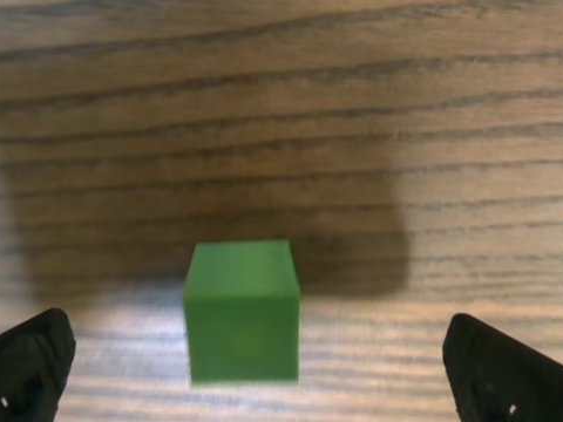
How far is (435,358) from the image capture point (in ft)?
0.424

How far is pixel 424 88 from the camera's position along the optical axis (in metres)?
0.103

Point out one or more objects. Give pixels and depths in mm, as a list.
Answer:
- green cube (242, 311): 86 mm

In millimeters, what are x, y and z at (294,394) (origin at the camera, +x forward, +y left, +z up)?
(130, -4, -62)

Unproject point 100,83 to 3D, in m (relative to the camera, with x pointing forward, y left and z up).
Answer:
(0.095, 0.046, 0.033)

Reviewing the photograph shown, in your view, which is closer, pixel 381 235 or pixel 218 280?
pixel 218 280

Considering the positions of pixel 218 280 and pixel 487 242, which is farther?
pixel 487 242

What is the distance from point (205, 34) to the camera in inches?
3.71

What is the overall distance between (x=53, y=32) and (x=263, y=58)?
5.2 cm

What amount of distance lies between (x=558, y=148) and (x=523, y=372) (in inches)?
2.64

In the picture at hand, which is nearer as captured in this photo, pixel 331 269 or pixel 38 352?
pixel 38 352

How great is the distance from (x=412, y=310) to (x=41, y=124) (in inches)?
4.72

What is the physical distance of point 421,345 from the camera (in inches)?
5.01

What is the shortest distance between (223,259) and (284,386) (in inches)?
2.23

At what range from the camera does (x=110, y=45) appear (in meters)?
0.092

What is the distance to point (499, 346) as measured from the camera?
83mm

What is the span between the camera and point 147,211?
0.107m

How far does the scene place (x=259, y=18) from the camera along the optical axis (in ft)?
0.309
